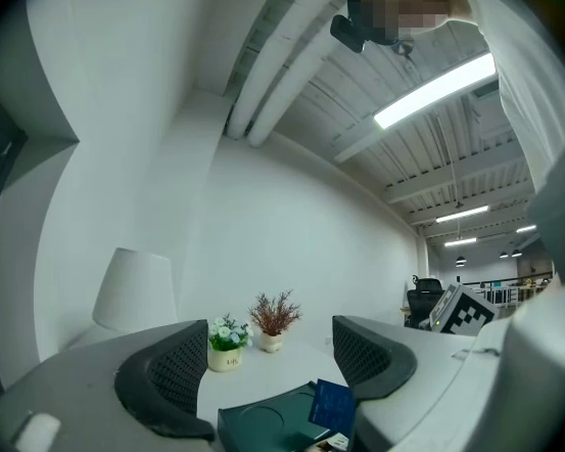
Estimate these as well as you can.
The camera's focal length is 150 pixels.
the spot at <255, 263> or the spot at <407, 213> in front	The spot at <255, 263>.
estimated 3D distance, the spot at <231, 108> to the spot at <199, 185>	0.92 meters.
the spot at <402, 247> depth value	2.97 meters.
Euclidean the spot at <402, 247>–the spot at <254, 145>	3.52 meters.
